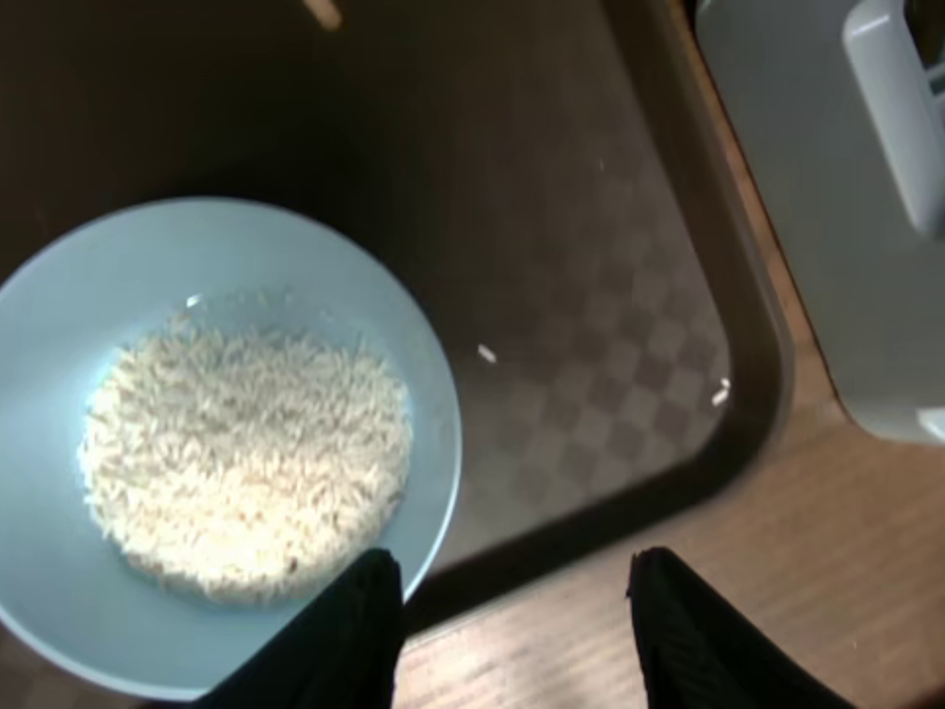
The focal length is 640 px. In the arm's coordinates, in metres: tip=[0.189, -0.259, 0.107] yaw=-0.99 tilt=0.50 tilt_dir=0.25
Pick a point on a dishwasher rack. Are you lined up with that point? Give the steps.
Dishwasher rack: at (900, 257)
Going straight down, the gripper lands at: (462, 496)
Offset right in the image ≈ 0.123 m
Offset up in the image ≈ 0.064 m
Image right, in the arm's axes = (cos(yaw), sin(yaw)) = (cos(-0.99), sin(-0.99)) = (0.549, -0.836)
Image up, in the arm's axes = (-sin(yaw), cos(yaw)) = (0.836, 0.549)
Move = offset right × image right + offset up × image up = 0.123 × (0.549, -0.836) + 0.064 × (0.836, 0.549) = (0.121, -0.068) m
Target = tip + move = (0.189, -0.259) + (0.121, -0.068) = (0.310, -0.327) m
Length of the move = √(0.121² + (-0.068)²) = 0.139 m
Lined up (within 0.02 m)? 0.139 ≥ 0.02, so no
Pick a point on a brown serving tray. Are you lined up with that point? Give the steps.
Brown serving tray: at (564, 235)
Going straight down, the gripper lands at: (462, 496)
Offset right in the image ≈ 0.038 m
Offset up in the image ≈ 0.076 m
Image right, in the arm's axes = (cos(yaw), sin(yaw)) = (cos(-0.99), sin(-0.99)) = (0.549, -0.836)
Image up, in the arm's axes = (-sin(yaw), cos(yaw)) = (0.836, 0.549)
Move = offset right × image right + offset up × image up = 0.038 × (0.549, -0.836) + 0.076 × (0.836, 0.549) = (0.084, 0.010) m
Target = tip + move = (0.189, -0.259) + (0.084, 0.010) = (0.273, -0.249) m
Length of the move = √(0.084² + 0.010²) = 0.085 m
Lined up (within 0.02 m)? 0.085 ≥ 0.02, so no
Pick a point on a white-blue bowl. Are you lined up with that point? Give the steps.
White-blue bowl: at (12, 402)
Going straight down, the gripper lands at: (462, 496)
Offset right in the image ≈ -0.110 m
Offset up in the image ≈ 0.022 m
Image right, in the arm's axes = (cos(yaw), sin(yaw)) = (cos(-0.99), sin(-0.99)) = (0.549, -0.836)
Image up, in the arm's axes = (-sin(yaw), cos(yaw)) = (0.836, 0.549)
Move = offset right × image right + offset up × image up = -0.110 × (0.549, -0.836) + 0.022 × (0.836, 0.549) = (-0.042, 0.104) m
Target = tip + move = (0.189, -0.259) + (-0.042, 0.104) = (0.147, -0.155) m
Length of the move = √((-0.042)² + 0.104²) = 0.112 m
Lined up (within 0.02 m)? 0.112 ≥ 0.02, so no
